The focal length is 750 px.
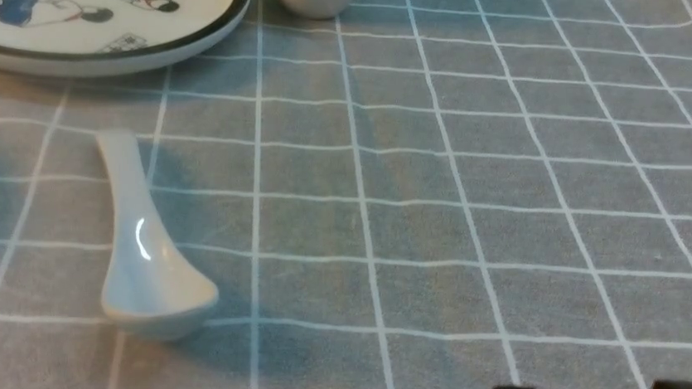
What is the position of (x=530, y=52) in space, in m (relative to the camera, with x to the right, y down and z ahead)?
(0.112, -0.085, 0.467)

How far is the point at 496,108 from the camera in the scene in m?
0.415

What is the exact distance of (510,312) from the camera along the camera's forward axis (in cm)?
30.0

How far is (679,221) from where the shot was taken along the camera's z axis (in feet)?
1.175

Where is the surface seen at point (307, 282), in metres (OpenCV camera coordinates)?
(-0.016, 0.035, 0.297)

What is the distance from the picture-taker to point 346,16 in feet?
1.558

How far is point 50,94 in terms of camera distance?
37.1 cm

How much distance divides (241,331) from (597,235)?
0.556 feet

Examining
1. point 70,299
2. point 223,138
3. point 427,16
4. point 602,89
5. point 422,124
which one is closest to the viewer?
point 70,299

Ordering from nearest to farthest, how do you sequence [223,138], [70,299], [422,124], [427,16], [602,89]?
[70,299]
[223,138]
[422,124]
[602,89]
[427,16]

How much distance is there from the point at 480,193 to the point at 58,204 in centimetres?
18.9

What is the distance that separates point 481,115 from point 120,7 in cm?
21.4

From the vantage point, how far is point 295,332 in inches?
10.89

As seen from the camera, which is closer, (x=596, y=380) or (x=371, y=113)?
(x=596, y=380)

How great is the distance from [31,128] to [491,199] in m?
0.216

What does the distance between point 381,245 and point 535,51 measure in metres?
0.211

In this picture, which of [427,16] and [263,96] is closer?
[263,96]

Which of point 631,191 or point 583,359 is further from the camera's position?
point 631,191

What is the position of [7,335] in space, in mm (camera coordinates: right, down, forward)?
(-119, 49, 259)

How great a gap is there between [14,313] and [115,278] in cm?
3.7

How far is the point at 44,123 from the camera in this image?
353 mm

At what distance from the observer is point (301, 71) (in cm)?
41.9

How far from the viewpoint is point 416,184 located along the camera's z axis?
1.166ft
